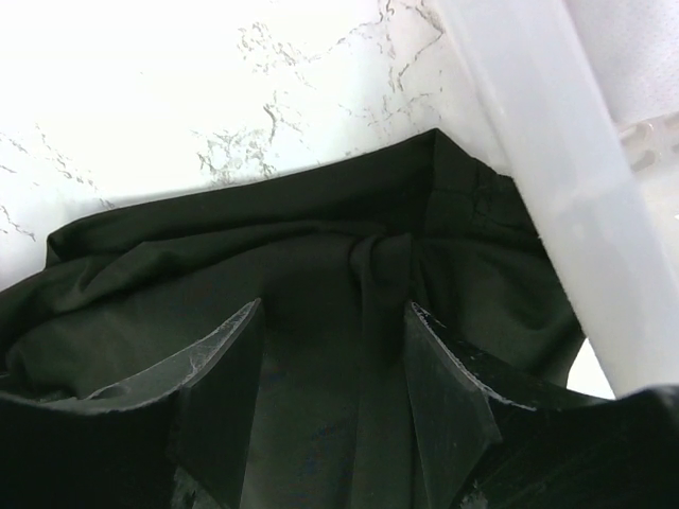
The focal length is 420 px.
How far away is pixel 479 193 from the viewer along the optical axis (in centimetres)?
14.4

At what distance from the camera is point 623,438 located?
40mm

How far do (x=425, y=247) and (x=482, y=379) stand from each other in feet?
0.240

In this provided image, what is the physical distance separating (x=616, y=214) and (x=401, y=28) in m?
0.097

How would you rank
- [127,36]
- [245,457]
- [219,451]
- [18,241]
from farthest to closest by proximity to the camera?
1. [18,241]
2. [127,36]
3. [245,457]
4. [219,451]

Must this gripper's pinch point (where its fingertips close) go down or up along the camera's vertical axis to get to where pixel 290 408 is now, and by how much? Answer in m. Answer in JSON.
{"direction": "down", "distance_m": 0.038}

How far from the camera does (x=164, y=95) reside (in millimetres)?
172

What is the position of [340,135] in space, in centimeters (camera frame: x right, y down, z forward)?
(0.1, -4.7, 16.4)

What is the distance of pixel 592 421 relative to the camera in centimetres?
4.3

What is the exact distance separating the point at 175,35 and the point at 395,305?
0.137 meters

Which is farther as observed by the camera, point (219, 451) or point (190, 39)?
point (190, 39)

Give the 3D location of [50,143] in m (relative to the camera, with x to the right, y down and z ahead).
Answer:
(-0.132, -0.052, 0.189)

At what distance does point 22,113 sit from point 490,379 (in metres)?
0.222

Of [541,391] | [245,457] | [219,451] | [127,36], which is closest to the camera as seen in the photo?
[541,391]

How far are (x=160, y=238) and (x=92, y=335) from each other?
56 mm

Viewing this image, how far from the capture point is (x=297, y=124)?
16.6 centimetres

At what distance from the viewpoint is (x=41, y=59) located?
178mm

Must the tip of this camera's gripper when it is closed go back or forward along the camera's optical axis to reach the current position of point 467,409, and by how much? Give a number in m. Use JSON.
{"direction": "back", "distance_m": 0.071}

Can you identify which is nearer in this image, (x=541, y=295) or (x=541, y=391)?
(x=541, y=391)

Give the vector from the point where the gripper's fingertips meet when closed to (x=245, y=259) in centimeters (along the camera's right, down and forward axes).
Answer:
(-3.3, -1.9, 0.8)

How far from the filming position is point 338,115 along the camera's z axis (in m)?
0.162

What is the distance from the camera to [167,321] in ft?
0.548

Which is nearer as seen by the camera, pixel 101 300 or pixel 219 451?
pixel 219 451

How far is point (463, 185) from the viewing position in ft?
0.475

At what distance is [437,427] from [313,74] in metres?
0.130

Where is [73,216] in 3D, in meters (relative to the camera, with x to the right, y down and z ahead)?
(-0.127, -0.019, 0.198)

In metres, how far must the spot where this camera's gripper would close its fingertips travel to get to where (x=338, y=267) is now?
0.017
